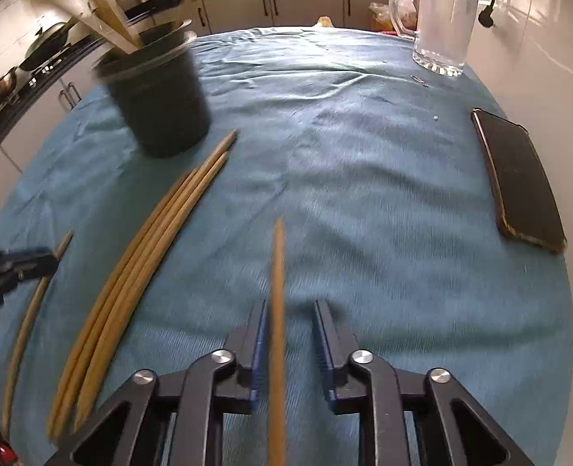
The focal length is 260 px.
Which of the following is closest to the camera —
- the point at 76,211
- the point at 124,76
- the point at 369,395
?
the point at 369,395

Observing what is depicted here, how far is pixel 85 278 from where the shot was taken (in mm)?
147

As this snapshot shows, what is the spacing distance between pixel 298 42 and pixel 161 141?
279 millimetres

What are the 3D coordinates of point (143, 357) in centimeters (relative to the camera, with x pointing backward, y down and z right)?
(-11.8, 7.0, -8.1)

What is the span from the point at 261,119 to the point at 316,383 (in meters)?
0.202

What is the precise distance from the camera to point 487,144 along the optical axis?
0.557 ft

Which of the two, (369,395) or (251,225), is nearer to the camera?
(369,395)

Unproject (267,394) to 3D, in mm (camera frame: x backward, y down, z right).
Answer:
(-106, 77, -9)

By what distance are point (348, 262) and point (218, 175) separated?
11.0cm

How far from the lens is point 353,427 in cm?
9.3

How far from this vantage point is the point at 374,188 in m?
0.162

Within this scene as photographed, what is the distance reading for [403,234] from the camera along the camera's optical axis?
143mm

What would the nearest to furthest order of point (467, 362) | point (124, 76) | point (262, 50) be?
point (467, 362)
point (124, 76)
point (262, 50)

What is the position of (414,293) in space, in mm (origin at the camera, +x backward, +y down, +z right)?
(-125, 32, 70)

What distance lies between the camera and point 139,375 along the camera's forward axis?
0.213ft

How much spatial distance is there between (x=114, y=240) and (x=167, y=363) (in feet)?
0.334

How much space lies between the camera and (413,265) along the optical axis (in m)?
0.133

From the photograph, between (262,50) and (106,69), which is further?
(262,50)

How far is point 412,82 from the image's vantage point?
0.771 feet

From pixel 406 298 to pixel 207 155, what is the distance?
174 millimetres

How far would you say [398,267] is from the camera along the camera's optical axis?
0.133 metres

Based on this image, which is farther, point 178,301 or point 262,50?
point 262,50
